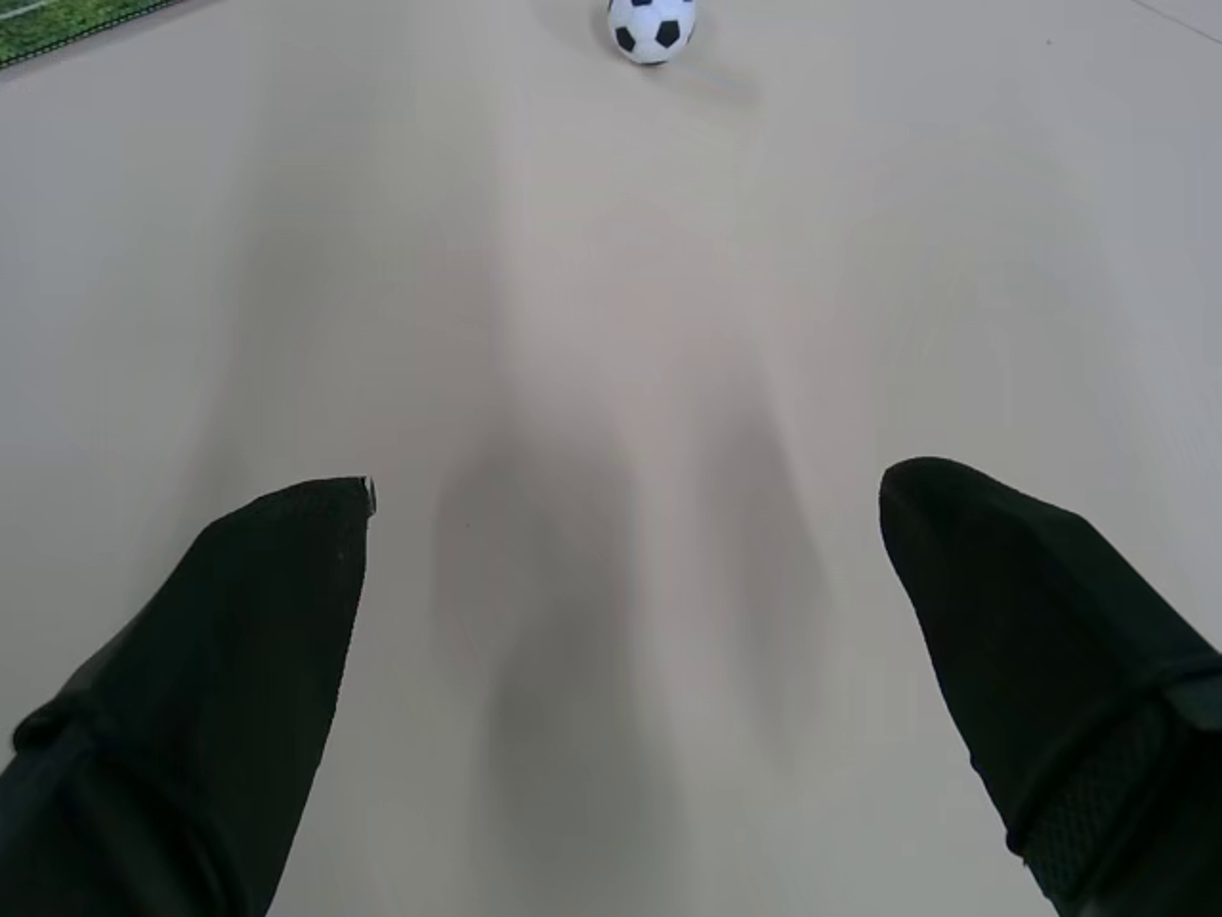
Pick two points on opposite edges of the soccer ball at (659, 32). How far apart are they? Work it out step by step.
Physical size: about 2.0 cm
Edges: (611, 32), (692, 32)
Size in pixels = 692 - 611 = 81 px
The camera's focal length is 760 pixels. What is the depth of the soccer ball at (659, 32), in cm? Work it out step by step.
Distance = focal length * physical size / size in pixels = 760 * 2.0 / 81 = 18.8 cm
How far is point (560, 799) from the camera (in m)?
0.11
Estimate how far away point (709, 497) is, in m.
0.14
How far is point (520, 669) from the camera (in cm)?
12.1
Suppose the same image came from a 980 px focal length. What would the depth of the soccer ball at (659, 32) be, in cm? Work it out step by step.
Distance = focal length * physical size / size in pixels = 980 * 2.0 / 81 = 24.2 cm
